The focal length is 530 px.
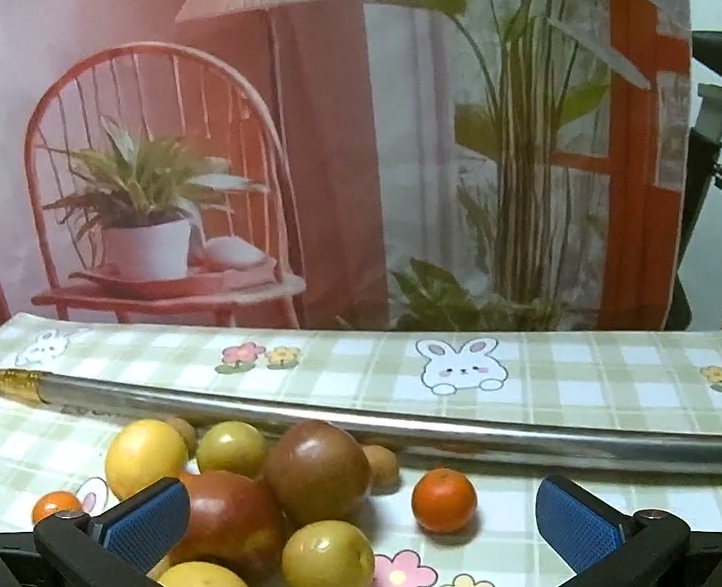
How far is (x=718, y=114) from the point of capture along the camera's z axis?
770mm

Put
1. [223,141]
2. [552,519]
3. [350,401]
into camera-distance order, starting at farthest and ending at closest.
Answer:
[223,141]
[350,401]
[552,519]

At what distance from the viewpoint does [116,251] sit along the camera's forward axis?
791 millimetres

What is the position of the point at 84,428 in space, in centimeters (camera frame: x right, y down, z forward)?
(-25.7, 11.9, 43.9)

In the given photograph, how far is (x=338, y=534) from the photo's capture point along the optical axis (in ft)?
0.888

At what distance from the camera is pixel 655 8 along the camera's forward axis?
1.773ft

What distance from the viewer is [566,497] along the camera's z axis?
106 mm

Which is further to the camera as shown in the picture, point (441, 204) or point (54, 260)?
point (54, 260)

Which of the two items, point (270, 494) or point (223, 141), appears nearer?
point (270, 494)

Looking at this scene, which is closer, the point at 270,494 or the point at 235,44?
the point at 270,494

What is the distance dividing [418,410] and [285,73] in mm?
462

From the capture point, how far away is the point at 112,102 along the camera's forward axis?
68.1cm

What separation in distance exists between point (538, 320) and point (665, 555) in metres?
0.715

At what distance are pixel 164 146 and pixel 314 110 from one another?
22.2cm

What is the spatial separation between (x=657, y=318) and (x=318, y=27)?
2.054ft

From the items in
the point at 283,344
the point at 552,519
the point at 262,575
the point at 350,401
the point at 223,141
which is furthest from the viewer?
the point at 223,141

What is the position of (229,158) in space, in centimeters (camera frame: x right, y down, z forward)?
(-18.0, -18.8, 70.8)

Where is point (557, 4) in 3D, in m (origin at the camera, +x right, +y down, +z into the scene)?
(0.239, -0.365, 0.564)

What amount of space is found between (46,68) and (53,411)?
1.727ft

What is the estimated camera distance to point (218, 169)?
2.349 ft

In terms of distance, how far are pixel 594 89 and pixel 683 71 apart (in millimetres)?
134

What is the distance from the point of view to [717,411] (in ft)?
1.241

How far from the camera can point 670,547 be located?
69 mm
